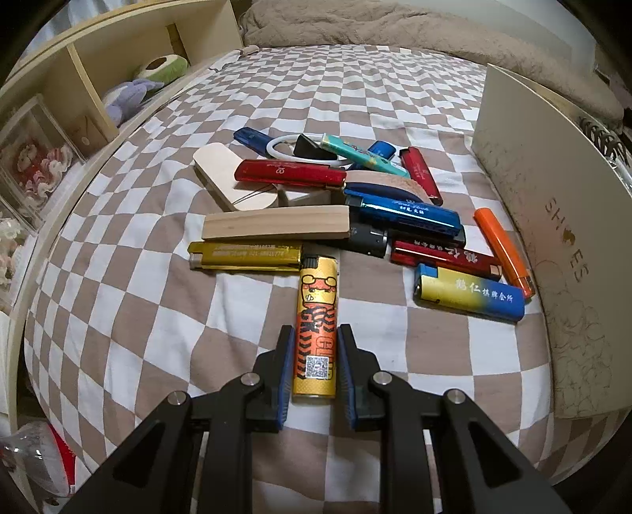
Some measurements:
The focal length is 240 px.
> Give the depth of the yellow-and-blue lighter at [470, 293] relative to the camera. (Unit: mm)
I'd estimate 120 mm.
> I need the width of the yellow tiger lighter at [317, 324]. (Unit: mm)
20 mm, roughly.
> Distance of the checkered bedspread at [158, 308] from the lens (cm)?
I'd estimate 13.6 cm.
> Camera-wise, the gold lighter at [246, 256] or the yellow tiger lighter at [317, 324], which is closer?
The yellow tiger lighter is nearer the lens.
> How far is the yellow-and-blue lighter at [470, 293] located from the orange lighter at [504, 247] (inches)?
Estimated: 2.4 in.
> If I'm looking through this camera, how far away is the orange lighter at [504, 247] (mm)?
The orange lighter at [504, 247] sits about 139 mm away.
